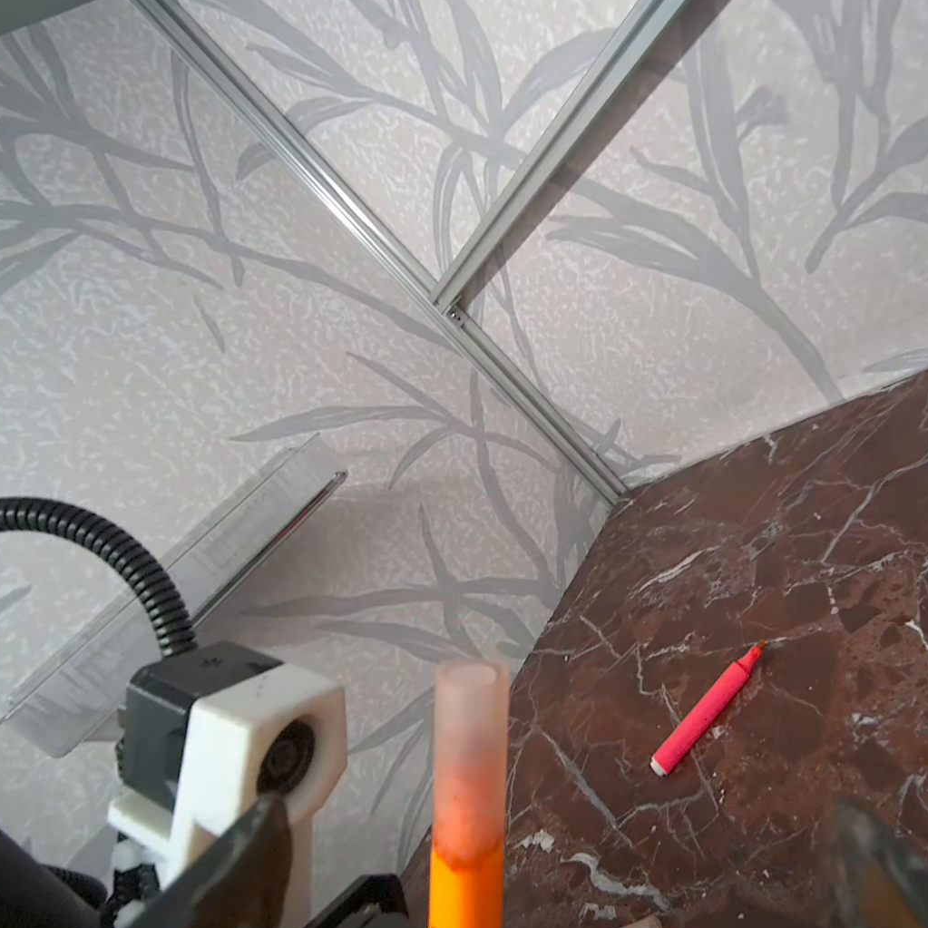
Q: For an arm entering from the right edge of the camera's view, which of the red-pink pen at (710, 705) or the orange pen at (469, 834) is first in line?
A: the red-pink pen
Q: To drag the red-pink pen at (710, 705) away from the centre of the photo, which way should it be pulled, left or right?
A: right
Q: Of the statements the red-pink pen at (710, 705) is nearer or the orange pen at (469, 834) is nearer, regarding closeness to the lens, which one is an error?
A: the red-pink pen is nearer
